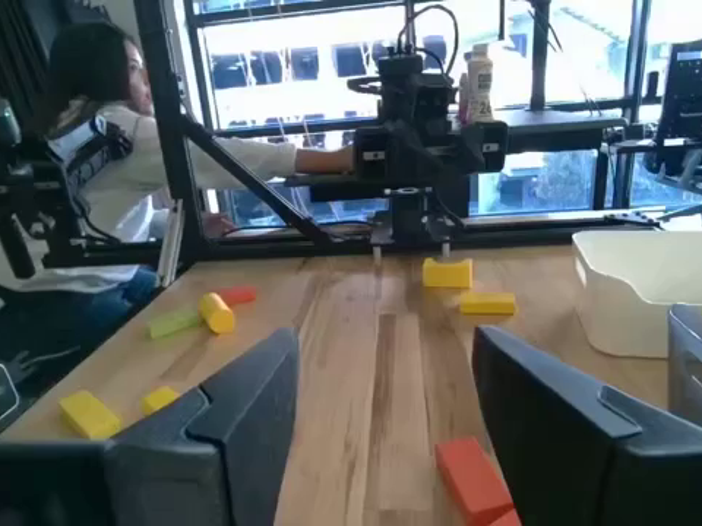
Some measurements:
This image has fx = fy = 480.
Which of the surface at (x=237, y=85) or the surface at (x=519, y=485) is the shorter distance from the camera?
the surface at (x=519, y=485)
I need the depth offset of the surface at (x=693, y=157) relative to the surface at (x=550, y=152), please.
194.0 cm
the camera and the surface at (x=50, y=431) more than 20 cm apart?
yes
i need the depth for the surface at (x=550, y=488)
7.4 cm
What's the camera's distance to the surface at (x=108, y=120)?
98.3 cm
